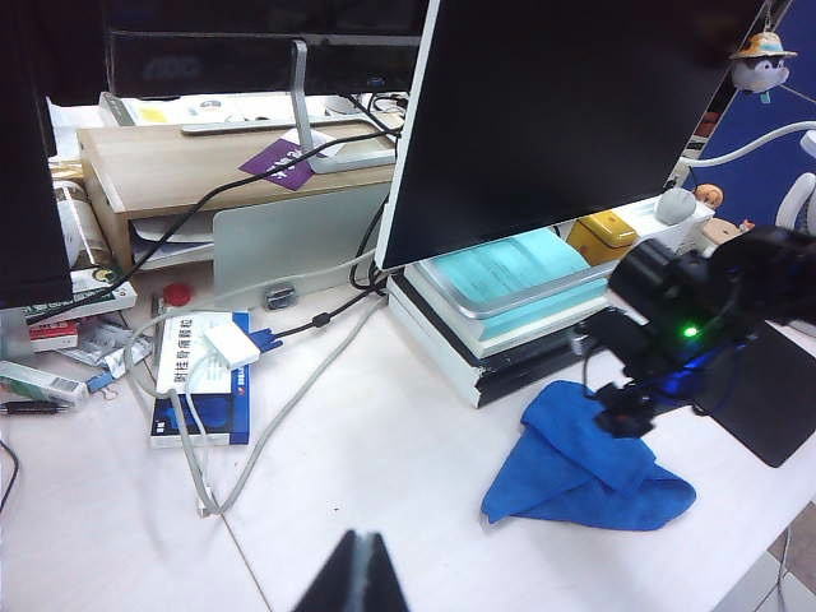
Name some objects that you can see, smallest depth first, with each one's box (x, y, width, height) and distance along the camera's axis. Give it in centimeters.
black monitor: [0, 0, 427, 309]; 31.0 cm
black monitor: [376, 0, 388, 269]; 59.0 cm
white power adapter: [204, 321, 56, 50]; 68.3 cm
blue cloth: [482, 381, 214, 149]; 69.0 cm
penguin plush toy: [731, 32, 66, 61]; 71.7 cm
red bottle cap: [163, 283, 30, 24]; 75.9 cm
purple card: [238, 139, 76, 51]; 85.3 cm
black mouse pad: [696, 324, 120, 143]; 88.4 cm
yellow box: [567, 210, 71, 55]; 90.8 cm

